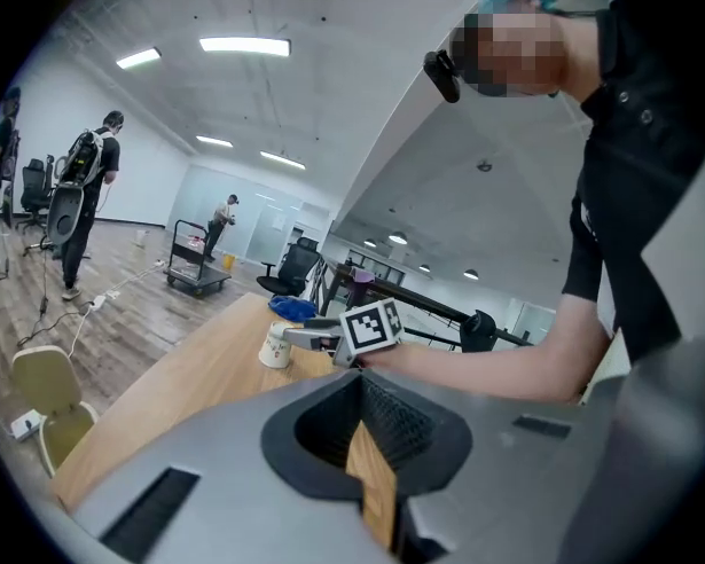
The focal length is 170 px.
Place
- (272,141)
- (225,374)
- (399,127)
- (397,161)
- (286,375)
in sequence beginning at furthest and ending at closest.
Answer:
(272,141)
(397,161)
(399,127)
(286,375)
(225,374)

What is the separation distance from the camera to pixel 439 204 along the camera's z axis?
3.99m

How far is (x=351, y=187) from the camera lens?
252.8 centimetres

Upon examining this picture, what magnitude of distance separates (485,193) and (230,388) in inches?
175.24

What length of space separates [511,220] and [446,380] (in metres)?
4.88

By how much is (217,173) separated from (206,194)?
0.75m

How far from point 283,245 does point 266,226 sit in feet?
2.67

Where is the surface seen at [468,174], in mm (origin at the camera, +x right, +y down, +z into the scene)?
(2230, -2087, 2656)

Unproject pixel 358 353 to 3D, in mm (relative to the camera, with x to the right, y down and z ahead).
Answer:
(8, 106, 244)

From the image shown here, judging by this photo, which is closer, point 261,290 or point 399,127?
point 399,127

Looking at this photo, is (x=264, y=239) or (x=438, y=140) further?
(x=264, y=239)

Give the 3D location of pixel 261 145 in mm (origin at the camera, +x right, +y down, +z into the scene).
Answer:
(-2845, -4299, 4236)

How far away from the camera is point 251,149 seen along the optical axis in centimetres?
428.2

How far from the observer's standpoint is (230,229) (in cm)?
461.4

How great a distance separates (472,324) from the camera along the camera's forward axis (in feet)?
3.40

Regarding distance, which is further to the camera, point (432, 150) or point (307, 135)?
point (307, 135)

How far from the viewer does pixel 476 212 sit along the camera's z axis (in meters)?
3.56

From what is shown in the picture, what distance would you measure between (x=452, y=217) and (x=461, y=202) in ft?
2.50

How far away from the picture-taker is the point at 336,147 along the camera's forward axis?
3726 mm

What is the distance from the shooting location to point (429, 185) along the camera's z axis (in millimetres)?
3495

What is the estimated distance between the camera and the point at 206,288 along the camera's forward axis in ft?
6.79

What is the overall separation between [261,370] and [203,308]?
195.3 cm

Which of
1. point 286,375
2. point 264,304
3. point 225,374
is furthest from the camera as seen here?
point 264,304
